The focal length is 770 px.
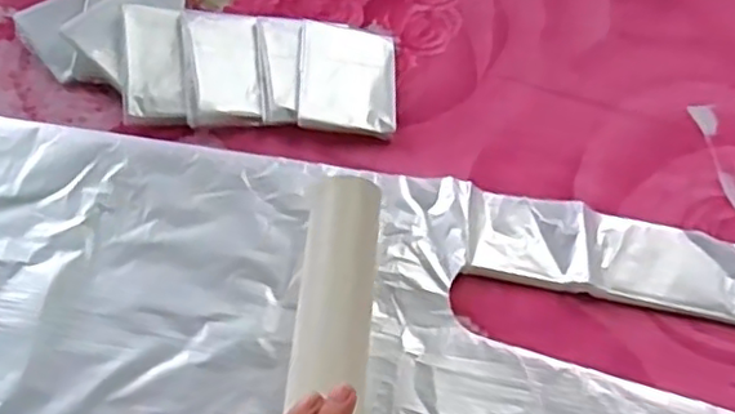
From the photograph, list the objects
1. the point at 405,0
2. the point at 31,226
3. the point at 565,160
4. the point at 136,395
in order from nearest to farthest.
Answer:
the point at 136,395 → the point at 31,226 → the point at 565,160 → the point at 405,0

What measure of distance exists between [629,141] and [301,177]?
0.717ft

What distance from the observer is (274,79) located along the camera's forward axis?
0.497 m

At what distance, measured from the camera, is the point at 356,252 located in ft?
1.365

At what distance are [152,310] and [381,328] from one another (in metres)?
0.126

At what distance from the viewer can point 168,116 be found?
482 mm

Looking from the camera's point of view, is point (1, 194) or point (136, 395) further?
point (1, 194)

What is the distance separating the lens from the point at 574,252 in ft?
1.476

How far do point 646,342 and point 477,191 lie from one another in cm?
13.0

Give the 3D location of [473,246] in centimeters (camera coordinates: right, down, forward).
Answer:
(6.2, 2.3, 45.0)

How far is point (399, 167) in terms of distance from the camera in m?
0.480

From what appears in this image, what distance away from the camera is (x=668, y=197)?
19.17 inches

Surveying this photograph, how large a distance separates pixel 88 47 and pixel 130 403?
0.768 feet

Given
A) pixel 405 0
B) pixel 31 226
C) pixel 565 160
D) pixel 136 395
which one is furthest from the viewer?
pixel 405 0

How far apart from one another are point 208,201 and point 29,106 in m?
0.139

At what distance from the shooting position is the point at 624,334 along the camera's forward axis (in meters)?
0.440

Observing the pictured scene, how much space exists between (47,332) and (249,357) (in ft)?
0.357

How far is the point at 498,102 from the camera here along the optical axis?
0.517 meters

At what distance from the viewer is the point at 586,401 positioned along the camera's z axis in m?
0.409

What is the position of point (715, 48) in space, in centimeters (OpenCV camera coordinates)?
(24.9, -11.4, 55.1)

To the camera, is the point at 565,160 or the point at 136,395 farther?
the point at 565,160

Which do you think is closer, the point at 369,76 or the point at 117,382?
the point at 117,382

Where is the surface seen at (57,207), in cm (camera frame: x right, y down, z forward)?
(-18.2, 0.0, 45.0)
